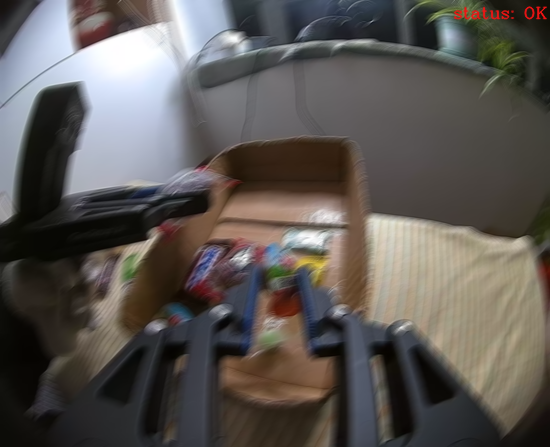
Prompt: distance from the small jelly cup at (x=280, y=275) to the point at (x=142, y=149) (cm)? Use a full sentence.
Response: distance from the small jelly cup at (x=280, y=275) to the point at (x=142, y=149) is roughly 56.8 cm

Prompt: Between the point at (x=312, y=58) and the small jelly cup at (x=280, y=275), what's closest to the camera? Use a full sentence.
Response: Comparing the point at (x=312, y=58) and the small jelly cup at (x=280, y=275), the smaller distance from the camera belongs to the small jelly cup at (x=280, y=275).

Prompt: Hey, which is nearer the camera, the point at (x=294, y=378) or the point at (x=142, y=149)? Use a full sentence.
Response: Looking at the point at (x=294, y=378) and the point at (x=142, y=149), the camera sits closer to the point at (x=294, y=378).

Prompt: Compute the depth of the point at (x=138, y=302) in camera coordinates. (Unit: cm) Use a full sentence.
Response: The camera sees the point at (x=138, y=302) at a depth of 14.2 cm.

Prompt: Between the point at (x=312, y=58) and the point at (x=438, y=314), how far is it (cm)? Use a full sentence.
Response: The point at (x=438, y=314) and the point at (x=312, y=58) sit about 49.2 cm from each other.

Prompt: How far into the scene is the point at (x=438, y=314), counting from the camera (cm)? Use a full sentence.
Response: The point at (x=438, y=314) appears at a camera distance of 13.1 cm.

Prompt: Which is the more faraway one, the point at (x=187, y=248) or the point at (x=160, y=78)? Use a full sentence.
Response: Comparing the point at (x=160, y=78) and the point at (x=187, y=248), the more distant object is the point at (x=160, y=78).

